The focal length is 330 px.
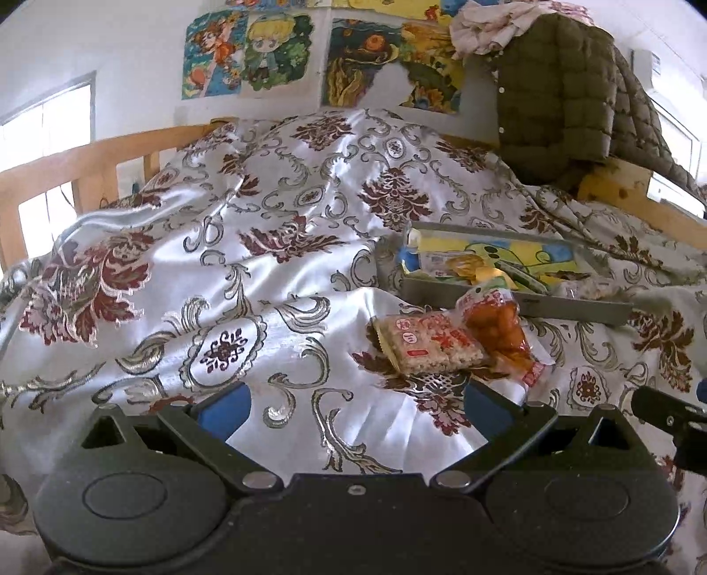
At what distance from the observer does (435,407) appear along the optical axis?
26.3 cm

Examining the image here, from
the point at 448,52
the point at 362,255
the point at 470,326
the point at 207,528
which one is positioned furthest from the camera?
the point at 448,52

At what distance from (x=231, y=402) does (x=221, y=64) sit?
135.3cm

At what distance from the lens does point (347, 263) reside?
18.09 inches

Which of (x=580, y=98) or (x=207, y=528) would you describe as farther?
(x=580, y=98)

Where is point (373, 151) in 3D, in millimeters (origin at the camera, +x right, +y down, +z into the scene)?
(38, -376, 750)

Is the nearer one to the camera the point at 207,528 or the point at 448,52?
the point at 207,528

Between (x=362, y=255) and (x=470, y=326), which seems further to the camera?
(x=362, y=255)

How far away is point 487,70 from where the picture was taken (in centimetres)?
100.6

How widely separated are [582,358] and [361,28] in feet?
4.176

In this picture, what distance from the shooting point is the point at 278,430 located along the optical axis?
0.209 m

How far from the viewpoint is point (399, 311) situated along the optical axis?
38.0cm

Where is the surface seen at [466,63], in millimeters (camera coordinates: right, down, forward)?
(433, -958, 1001)

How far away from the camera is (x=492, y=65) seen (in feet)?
2.843

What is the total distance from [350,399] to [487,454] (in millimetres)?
181

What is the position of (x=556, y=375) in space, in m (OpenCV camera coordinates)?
(0.217, 0.077, 0.307)

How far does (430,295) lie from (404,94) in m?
1.039

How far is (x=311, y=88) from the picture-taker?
103.8 centimetres

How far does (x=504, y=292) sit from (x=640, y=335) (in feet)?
0.814

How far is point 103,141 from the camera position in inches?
15.74

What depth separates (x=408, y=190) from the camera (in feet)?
2.350

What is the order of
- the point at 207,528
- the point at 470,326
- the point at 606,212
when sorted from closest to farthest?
the point at 207,528 < the point at 470,326 < the point at 606,212

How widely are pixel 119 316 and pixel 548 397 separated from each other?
40.3 cm
